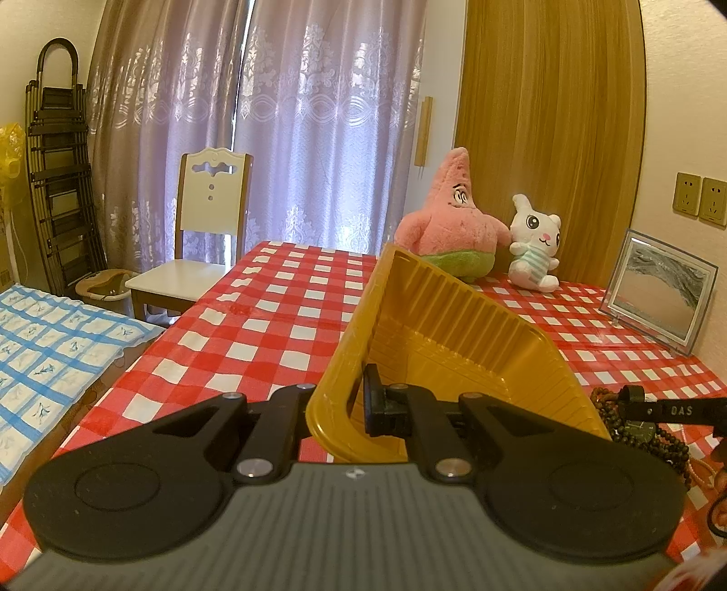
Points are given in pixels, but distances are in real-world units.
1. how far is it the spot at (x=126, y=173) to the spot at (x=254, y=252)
Around 147.6 centimetres.
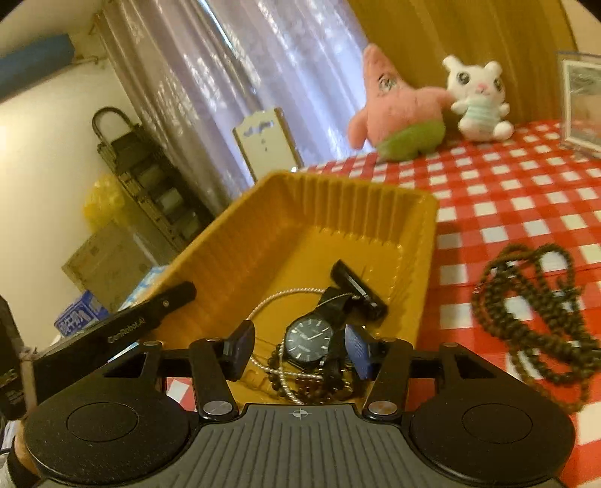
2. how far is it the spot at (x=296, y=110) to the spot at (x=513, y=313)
Around 154.8 centimetres.
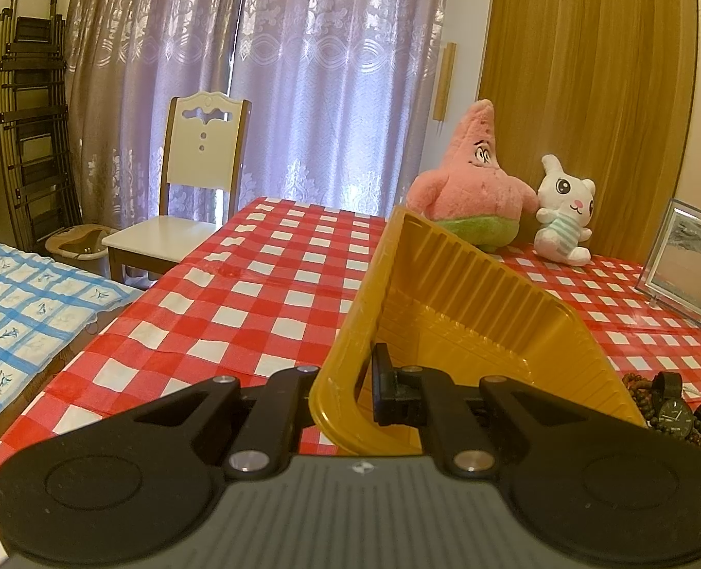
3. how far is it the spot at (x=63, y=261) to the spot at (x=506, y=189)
Around 172.7 centimetres.
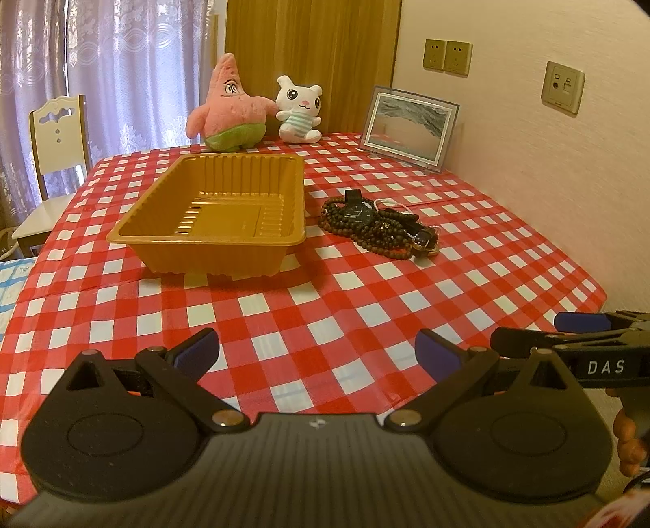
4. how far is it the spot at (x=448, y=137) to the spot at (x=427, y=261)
Around 38.9 centimetres.
